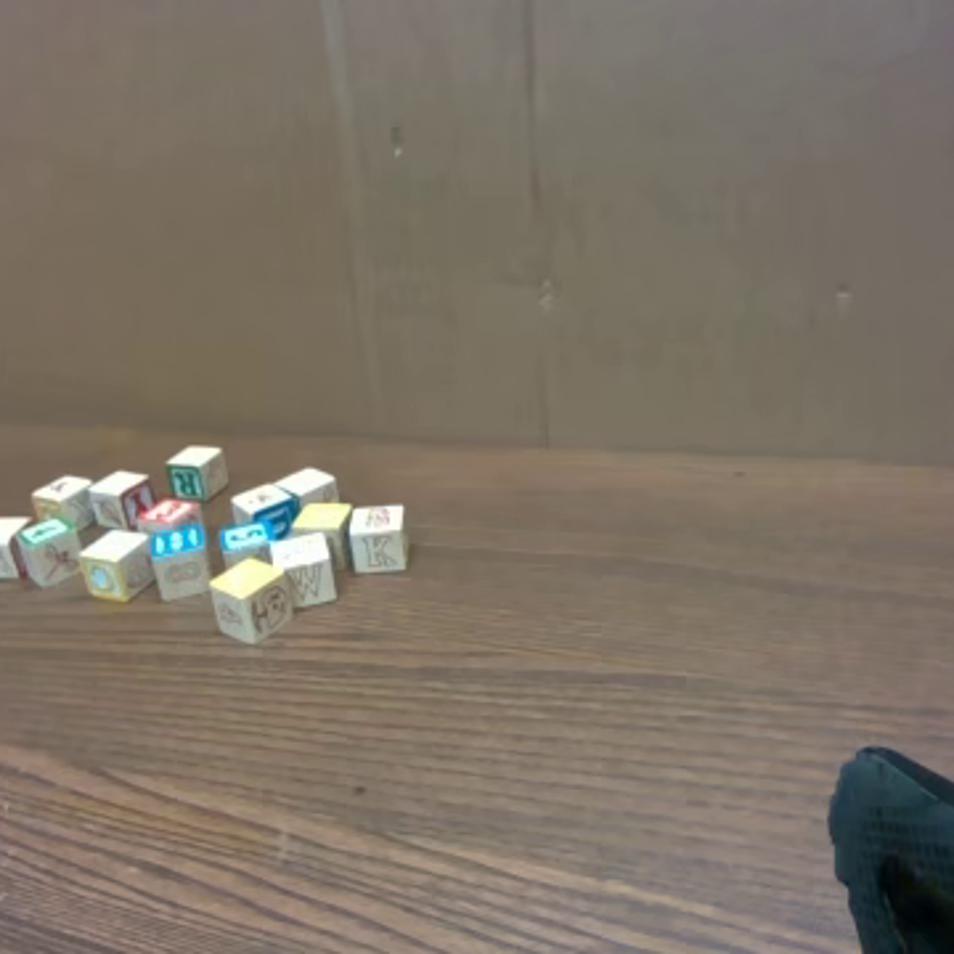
Prompt: How wide do my fingers need to spread to hold the yellow-faced cube seen at [117, 571]?
Response: Approximately 1.5 inches.

Prompt: Looking at the picture, what's the actual width of the small cube seen at [253, 592]?
Response: Approximately 1.7 inches.

